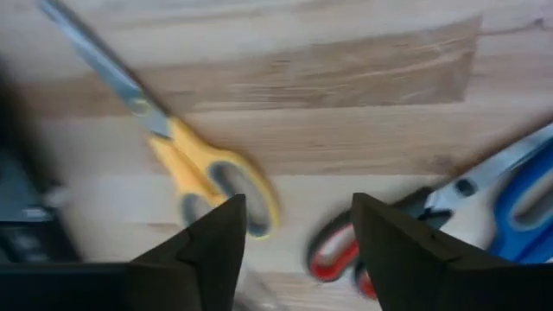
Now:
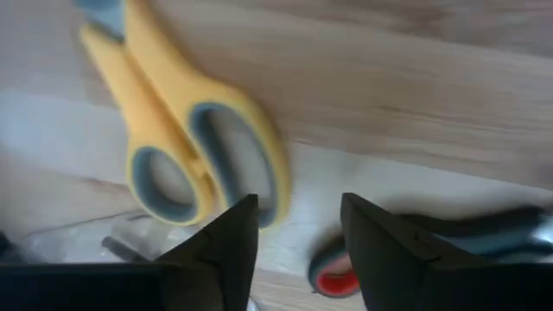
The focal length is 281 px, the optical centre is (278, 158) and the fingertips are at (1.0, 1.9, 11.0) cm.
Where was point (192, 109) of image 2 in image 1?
[210, 167]
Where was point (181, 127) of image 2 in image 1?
[206, 178]
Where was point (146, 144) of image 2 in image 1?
[187, 192]
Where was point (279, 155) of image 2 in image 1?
[264, 184]
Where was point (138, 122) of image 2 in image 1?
[181, 180]
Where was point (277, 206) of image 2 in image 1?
[271, 220]
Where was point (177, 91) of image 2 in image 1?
[201, 159]
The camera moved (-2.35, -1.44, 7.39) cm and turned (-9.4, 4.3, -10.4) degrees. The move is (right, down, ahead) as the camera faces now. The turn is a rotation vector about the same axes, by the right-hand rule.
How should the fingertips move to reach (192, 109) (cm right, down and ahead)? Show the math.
Same point in image 1: (210, 167)
Lens distortion: small
With the camera's turn undone = (210, 167) rotated by (9.4, -4.3, 10.4) degrees = (190, 106)
Disparity in y = 106 − 109 = -3 px, too small to triangulate
Depth ≈ 10.0 cm
Right of the camera = (x − centre x) × depth / focal length = (192 − 278) × 10.0 / 281 = -3.1 cm
Down from the camera = (y − centre y) × depth / focal length = (109 − 158) × 10.0 / 281 = -1.7 cm
Offset = (right, down, depth) − fingertips = (-3.1, -1.7, 10.0) − (1.0, 1.9, 11.0) = (-4.1, -3.6, -1.0) cm
Between the fingers? no
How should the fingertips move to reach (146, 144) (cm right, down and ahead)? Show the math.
Same point in image 1: (187, 192)
Lens distortion: small
With the camera's turn undone = (187, 192) rotated by (9.4, -4.3, 10.4) degrees = (163, 127)
Disparity in x = 163 − 146 = 17 px
Pixels from centre = 163 − 278 = -115 px
Depth = (focal length × move right − pixels from centre × move ahead) / disparity = (281 × (-2.35) − (-115) × 7.39) / 17 = (-660.35 − (-849.85)) / 17 = 189.5 / 17 = 11.1 cm
Right of the camera = (x − centre x) × depth / focal length = (146 − 278) × 11.1 / 281 = -5.2 cm
Down from the camera = (y − centre y) × depth / focal length = (144 − 158) × 11.1 / 281 = -0.6 cm
Offset = (right, down, depth) − fingertips = (-5.2, -0.6, 11.1) − (1.0, 1.9, 11.0) = (-6.2, -2.5, 0.1) cm
Between the fingers? no
